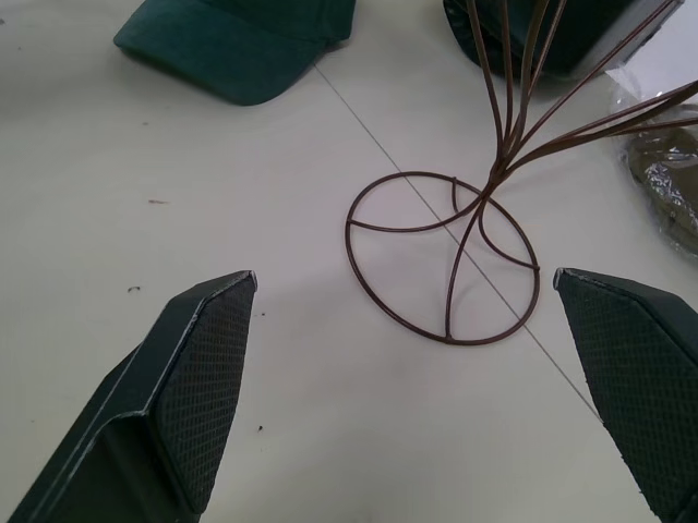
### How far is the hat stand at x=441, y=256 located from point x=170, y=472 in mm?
280

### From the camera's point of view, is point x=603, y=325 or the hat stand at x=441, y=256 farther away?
hat stand at x=441, y=256

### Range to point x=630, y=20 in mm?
369

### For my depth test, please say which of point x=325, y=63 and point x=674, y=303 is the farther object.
point x=325, y=63

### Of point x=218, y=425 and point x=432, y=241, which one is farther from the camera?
point x=432, y=241

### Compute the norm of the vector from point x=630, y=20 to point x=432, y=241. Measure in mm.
269

